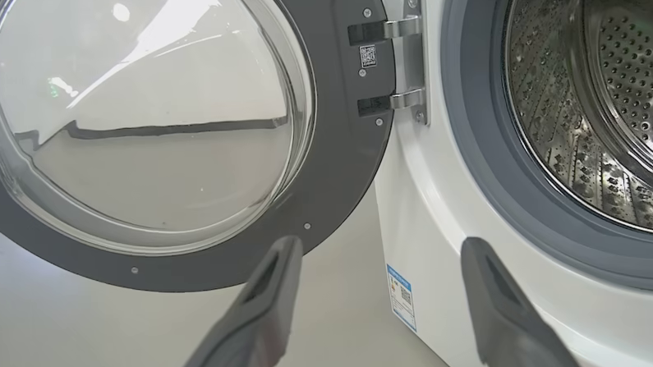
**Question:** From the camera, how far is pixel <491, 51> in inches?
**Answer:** 14.7

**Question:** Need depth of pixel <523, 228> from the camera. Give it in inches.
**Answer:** 14.1

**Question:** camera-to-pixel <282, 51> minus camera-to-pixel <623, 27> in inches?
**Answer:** -4.1

